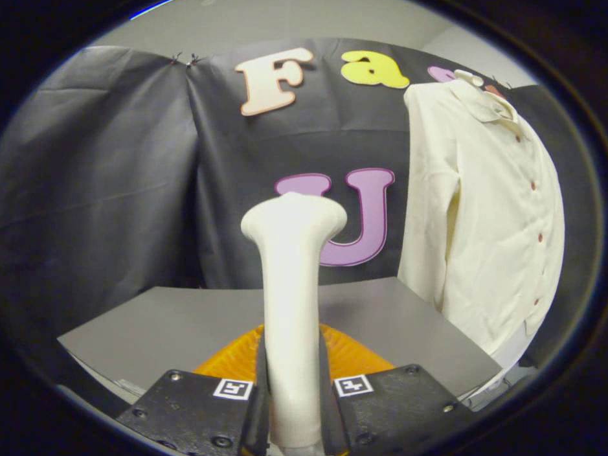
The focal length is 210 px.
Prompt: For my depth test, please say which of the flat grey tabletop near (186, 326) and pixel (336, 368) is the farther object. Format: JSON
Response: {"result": "flat grey tabletop near (186, 326)"}

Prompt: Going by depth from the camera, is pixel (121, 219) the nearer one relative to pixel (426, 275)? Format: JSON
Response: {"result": false}

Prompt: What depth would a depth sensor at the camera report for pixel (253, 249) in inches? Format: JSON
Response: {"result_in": 23.4}

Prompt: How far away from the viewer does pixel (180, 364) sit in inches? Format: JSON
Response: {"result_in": 5.7}

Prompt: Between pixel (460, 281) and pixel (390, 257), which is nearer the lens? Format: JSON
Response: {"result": "pixel (460, 281)"}

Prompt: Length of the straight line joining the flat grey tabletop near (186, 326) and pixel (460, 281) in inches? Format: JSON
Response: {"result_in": 14.4}

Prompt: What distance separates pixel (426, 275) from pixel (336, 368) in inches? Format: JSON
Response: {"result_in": 9.3}

